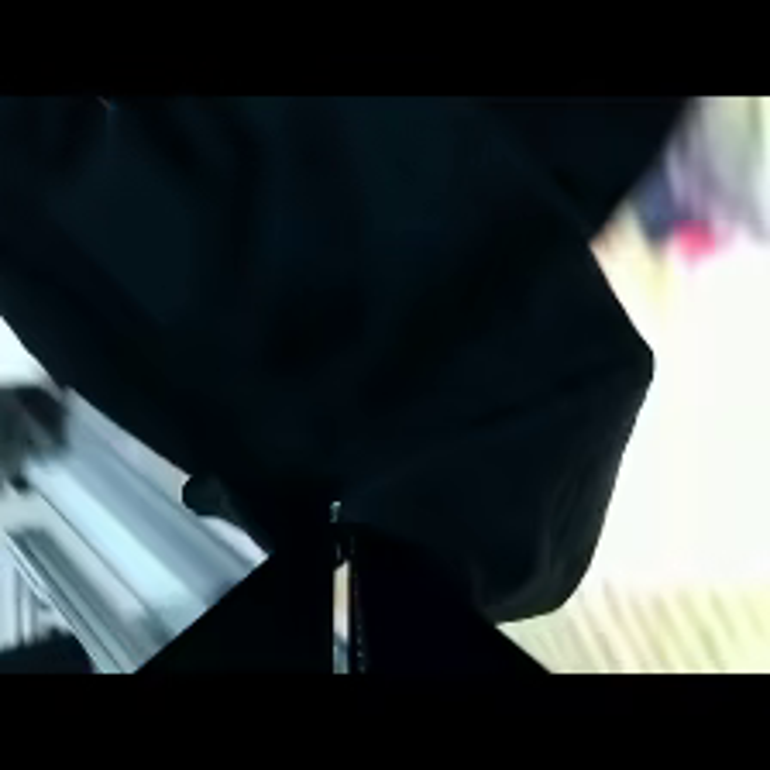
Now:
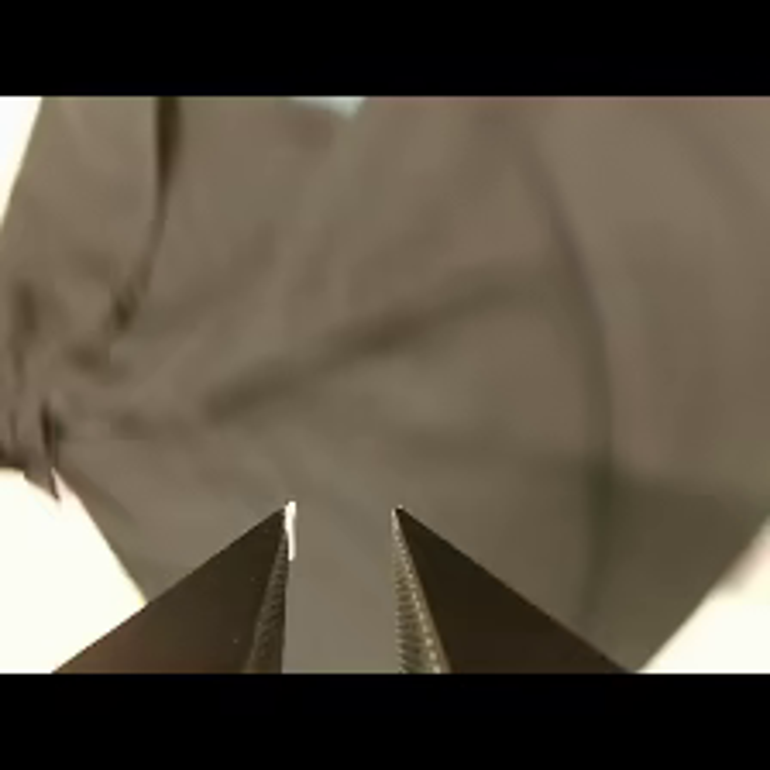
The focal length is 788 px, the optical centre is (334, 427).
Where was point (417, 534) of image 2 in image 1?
on the gripper
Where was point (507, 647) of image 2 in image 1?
on the gripper
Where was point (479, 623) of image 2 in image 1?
on the gripper
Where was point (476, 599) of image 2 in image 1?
on the gripper
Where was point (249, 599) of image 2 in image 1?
on the gripper
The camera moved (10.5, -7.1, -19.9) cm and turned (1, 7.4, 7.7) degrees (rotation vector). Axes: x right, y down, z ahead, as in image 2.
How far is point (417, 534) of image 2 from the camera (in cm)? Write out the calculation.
Match in image 1: it moves with the camera, so can't triangulate
Depth: about 18.0 cm
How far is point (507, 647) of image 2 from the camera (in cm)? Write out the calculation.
Match in image 1: it moves with the camera, so can't triangulate
Depth: about 13.0 cm
